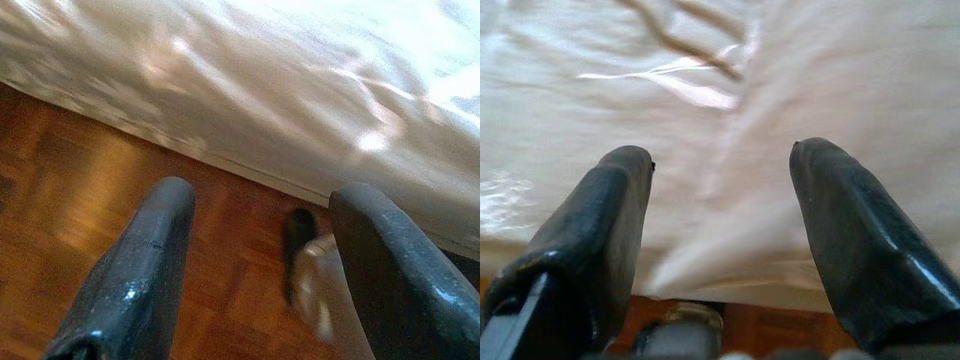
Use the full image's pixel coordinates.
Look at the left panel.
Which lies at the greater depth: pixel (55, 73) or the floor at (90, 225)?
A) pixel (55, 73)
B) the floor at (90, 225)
B) the floor at (90, 225)

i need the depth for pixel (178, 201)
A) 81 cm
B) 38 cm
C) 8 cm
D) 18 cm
C) 8 cm

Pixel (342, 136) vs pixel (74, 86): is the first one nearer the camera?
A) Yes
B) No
A) Yes

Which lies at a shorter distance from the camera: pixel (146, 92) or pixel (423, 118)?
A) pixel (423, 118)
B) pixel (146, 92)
A) pixel (423, 118)

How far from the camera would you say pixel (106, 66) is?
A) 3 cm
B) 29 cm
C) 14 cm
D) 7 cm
B) 29 cm

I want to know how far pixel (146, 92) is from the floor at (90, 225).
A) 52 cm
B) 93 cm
A) 52 cm

